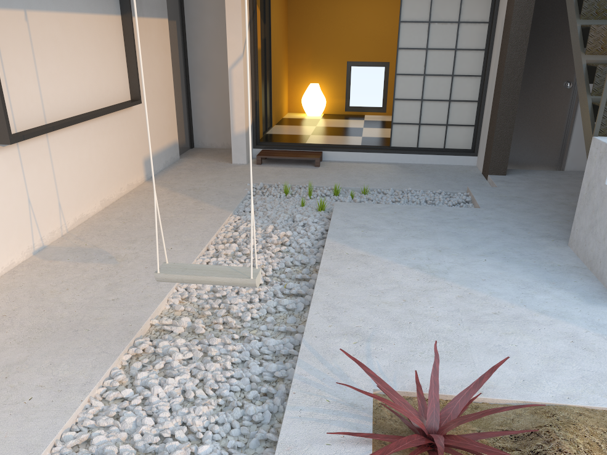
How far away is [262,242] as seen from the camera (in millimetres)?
3911

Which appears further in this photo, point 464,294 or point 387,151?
point 387,151

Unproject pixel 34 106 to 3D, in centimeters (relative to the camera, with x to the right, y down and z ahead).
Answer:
(-173, -77, 358)

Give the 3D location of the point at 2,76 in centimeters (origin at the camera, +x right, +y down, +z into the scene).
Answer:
(-176, -88, 327)

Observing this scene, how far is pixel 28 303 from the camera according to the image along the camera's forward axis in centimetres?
295

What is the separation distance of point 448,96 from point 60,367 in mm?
5032

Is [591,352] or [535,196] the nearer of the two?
[591,352]

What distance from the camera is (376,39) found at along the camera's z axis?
8.56 m

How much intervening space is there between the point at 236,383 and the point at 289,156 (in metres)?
4.04

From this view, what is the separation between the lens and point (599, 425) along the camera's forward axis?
1.94 meters

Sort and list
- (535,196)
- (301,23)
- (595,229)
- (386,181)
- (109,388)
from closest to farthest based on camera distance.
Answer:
(109,388)
(595,229)
(535,196)
(386,181)
(301,23)

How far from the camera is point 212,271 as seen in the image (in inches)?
95.8

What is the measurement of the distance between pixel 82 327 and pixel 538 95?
493 cm

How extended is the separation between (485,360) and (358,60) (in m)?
7.07

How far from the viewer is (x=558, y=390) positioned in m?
2.16

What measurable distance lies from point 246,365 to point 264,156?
12.7 ft

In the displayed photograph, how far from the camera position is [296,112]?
906cm

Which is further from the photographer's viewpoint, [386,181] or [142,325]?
[386,181]

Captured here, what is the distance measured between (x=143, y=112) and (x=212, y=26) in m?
1.77

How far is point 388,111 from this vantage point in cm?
888

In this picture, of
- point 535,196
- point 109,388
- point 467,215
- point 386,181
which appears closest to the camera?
point 109,388

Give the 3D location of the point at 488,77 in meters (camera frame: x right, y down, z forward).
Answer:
(1.95, -1.57, 5.89)

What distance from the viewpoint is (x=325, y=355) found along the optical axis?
2382 millimetres
